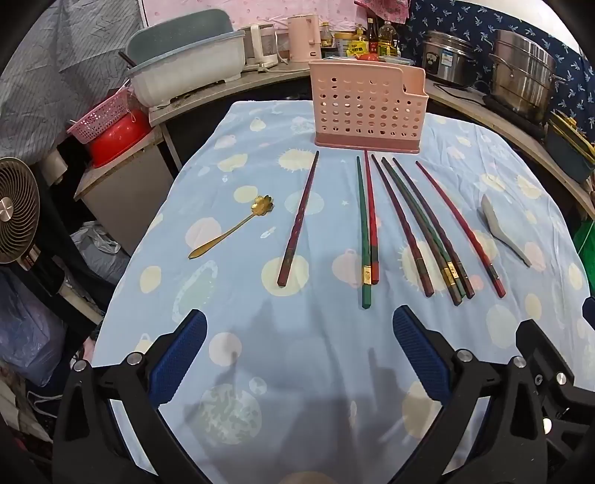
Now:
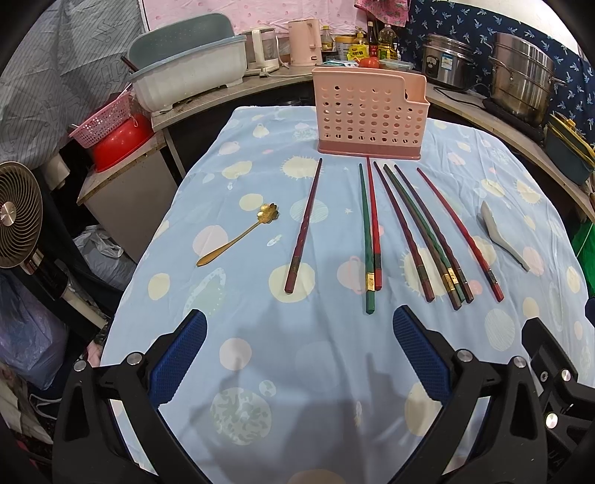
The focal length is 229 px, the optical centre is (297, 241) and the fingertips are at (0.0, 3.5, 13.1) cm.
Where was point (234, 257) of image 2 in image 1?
[226, 249]
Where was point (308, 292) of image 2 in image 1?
[302, 285]
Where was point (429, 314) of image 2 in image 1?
[428, 309]
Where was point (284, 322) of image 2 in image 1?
[276, 316]
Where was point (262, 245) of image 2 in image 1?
[255, 237]
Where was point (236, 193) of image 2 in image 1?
[230, 185]
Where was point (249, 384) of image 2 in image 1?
[239, 381]
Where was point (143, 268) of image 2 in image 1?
[135, 261]
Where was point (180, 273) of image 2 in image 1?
[171, 266]
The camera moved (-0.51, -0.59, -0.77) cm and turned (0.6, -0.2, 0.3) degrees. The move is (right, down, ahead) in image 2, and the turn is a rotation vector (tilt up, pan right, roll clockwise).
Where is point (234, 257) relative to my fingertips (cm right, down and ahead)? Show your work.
Match in image 1: (226, 249)
Lens distortion: small
Corrected for the turn = (226, 249) rotated by (-0.6, 0.2, -0.3) degrees = (227, 252)
Shift in x = 227 - 234 = -7 px, too small to triangulate
Estimated depth ~ 24.8 cm
Right of the camera ~ -7.1 cm
Down from the camera ~ 1.7 cm
Offset = (right, down, depth) - fingertips = (-7.1, 1.7, 24.8) - (0.0, 3.5, 13.1) = (-7.1, -1.8, 11.7) cm
Between the fingers? no
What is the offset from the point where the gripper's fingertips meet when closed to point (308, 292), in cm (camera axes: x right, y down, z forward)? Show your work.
Match in image 1: (302, 285)
Lens distortion: small
Corrected for the turn = (302, 285) rotated by (-0.6, 0.2, -0.3) degrees = (303, 287)
Shift in x = 303 - 308 = -5 px, too small to triangulate
Estimated depth ~ 21.3 cm
Right of the camera = (x - centre x) * depth / focal length = (308 - 297) * 21.3 / 229 = 1.0 cm
Down from the camera = (y - centre y) * depth / focal length = (292 - 241) * 21.3 / 229 = 4.7 cm
Offset = (right, down, depth) - fingertips = (1.0, 4.7, 21.3) - (0.0, 3.5, 13.1) = (1.0, 1.2, 8.2) cm
Between the fingers? no
